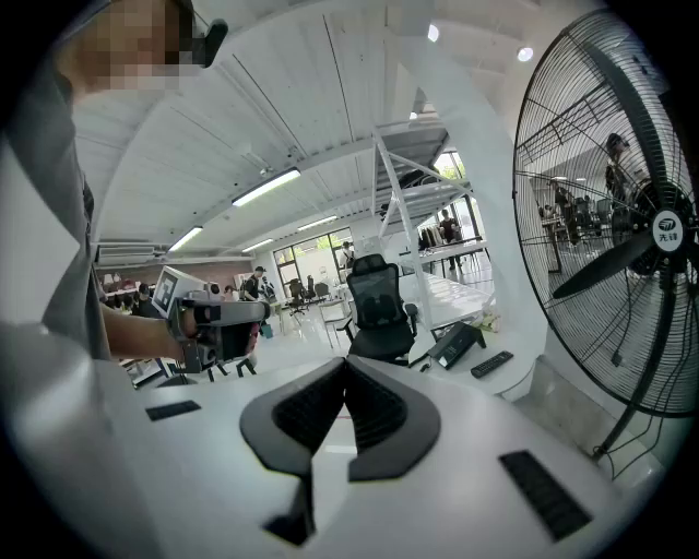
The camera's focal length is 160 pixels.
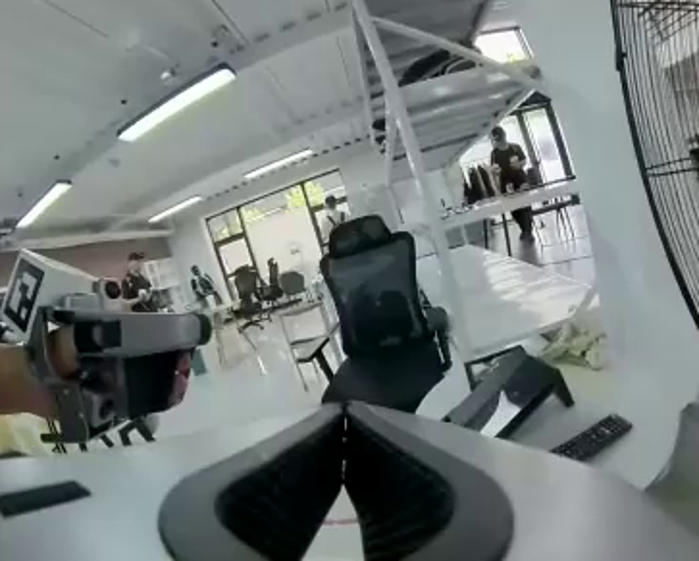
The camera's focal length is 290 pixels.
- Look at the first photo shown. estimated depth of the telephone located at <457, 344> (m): 0.52
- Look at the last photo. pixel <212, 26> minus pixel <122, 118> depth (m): -0.65
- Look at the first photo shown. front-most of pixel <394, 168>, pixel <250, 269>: pixel <394, 168>
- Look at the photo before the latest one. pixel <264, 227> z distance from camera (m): 4.22
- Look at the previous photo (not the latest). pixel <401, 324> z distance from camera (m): 1.46
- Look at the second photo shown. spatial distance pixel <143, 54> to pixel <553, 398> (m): 3.10
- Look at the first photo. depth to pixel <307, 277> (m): 4.40
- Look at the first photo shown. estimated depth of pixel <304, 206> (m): 4.07
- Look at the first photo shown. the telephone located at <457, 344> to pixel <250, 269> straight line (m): 5.43
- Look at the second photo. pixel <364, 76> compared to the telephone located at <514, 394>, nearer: telephone located at <514, 394>
